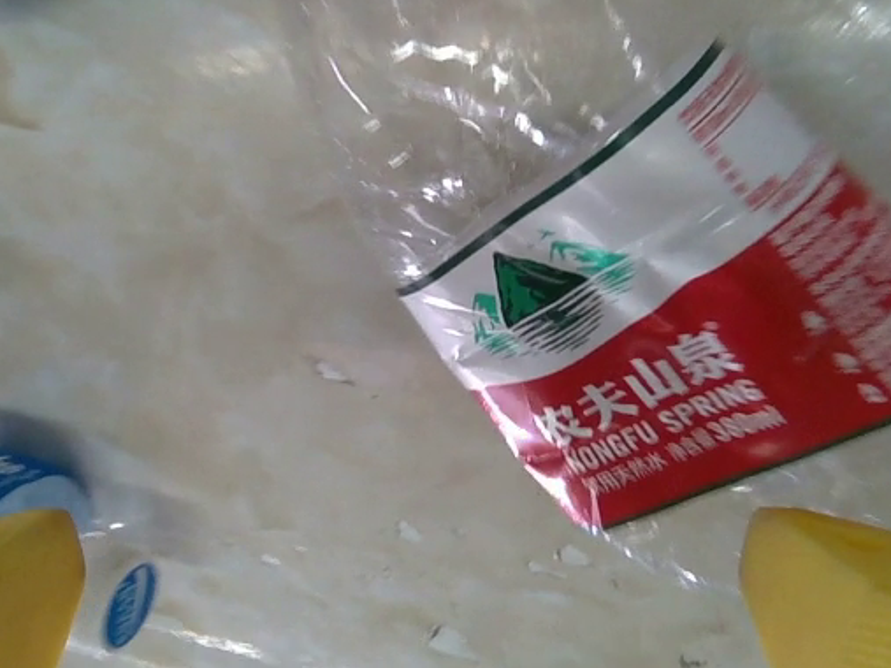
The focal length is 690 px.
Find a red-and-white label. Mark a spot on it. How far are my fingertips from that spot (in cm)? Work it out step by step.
Where the fingertips would meet: at (412, 542), depth ≈ 9.3 cm
Red-and-white label: at (702, 310), depth ≈ 11.4 cm
Ahead = object depth − fingertip depth = 11.4 − 9.3 = 2.1 cm
Right of the fingertips ≈ 4.8 cm
Down from the fingertips ≈ -3.1 cm
Total distance = √(ahead² + right² + down²) = √(2.1² + 4.8² + (-3.1)²) = 6.1 cm
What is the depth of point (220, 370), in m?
0.20
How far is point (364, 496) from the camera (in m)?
0.20
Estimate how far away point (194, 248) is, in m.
0.19
